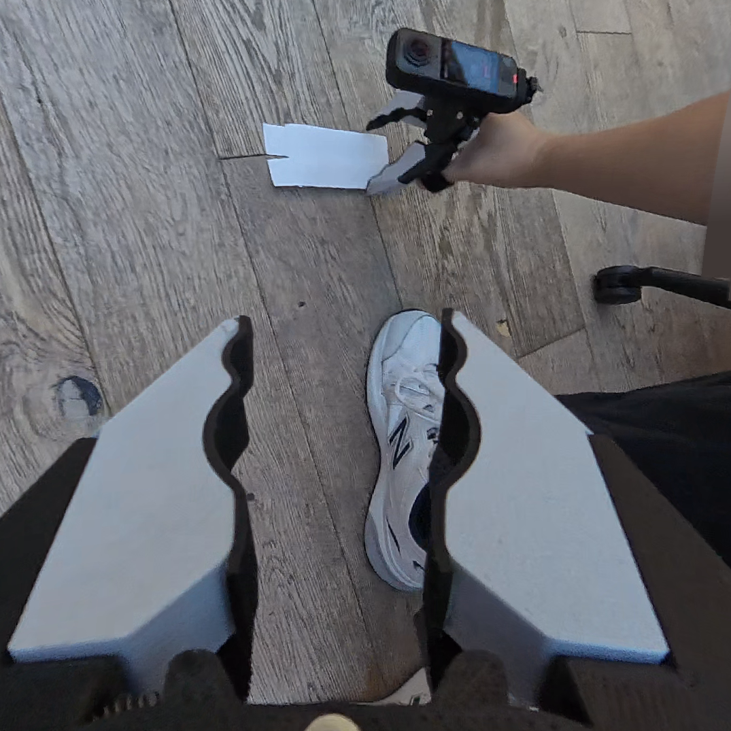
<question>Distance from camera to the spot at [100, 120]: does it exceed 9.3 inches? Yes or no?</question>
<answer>yes</answer>
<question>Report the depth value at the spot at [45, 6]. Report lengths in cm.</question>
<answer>43.8 centimetres</answer>
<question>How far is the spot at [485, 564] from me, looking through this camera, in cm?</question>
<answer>7.1 centimetres</answer>
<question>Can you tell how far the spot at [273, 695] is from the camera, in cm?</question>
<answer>49.7 centimetres</answer>
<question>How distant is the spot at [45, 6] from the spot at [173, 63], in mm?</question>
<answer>103 millimetres</answer>
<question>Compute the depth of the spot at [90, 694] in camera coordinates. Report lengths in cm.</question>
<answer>5.7 centimetres</answer>
